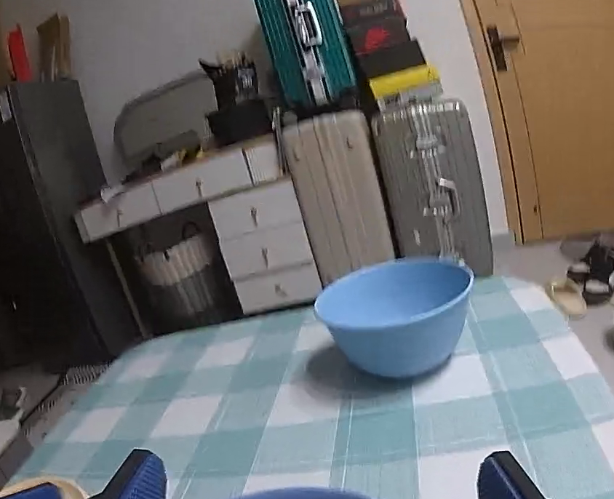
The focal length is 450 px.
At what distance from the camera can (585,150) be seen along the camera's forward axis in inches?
72.10

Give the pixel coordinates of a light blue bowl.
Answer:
(396, 316)

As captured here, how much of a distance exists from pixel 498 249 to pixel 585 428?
1.887 m

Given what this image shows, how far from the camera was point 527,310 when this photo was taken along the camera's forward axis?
506 millimetres

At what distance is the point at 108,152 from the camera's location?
2214mm

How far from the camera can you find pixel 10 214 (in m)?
1.823

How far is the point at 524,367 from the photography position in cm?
39.9

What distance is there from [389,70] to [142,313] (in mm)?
1551

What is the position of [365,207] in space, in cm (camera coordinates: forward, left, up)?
(159.9, -20.8, 15.3)

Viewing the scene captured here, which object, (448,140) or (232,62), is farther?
(232,62)

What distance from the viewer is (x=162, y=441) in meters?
0.446

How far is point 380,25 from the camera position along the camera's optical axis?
1571 millimetres

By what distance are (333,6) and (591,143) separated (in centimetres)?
134.9

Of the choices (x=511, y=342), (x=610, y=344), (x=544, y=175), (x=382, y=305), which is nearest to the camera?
(x=511, y=342)

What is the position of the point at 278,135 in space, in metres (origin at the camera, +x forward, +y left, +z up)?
(1.640, 0.107, 0.430)

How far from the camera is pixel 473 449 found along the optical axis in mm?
314

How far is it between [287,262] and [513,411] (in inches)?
55.32

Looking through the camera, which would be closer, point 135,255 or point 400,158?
point 400,158
